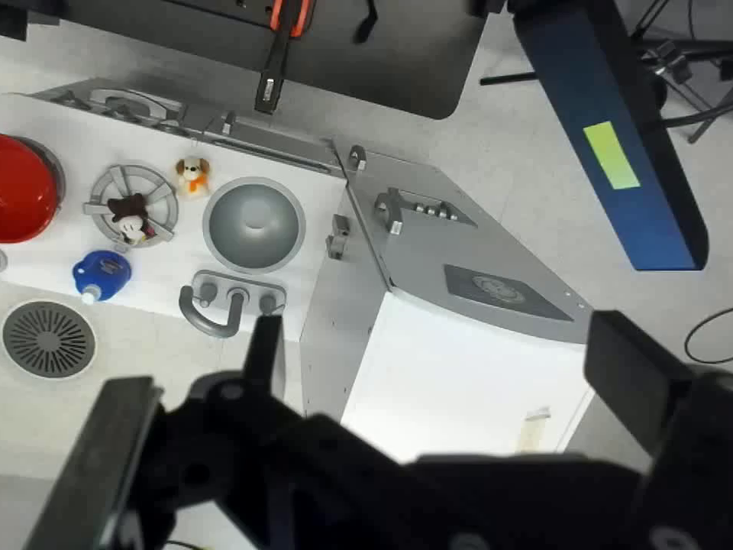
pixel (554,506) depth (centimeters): 8.7
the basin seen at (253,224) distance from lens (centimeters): 90.6
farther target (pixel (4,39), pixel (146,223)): pixel (4,39)
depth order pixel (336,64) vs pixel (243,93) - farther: pixel (243,93)
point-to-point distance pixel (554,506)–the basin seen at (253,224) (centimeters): 85.4
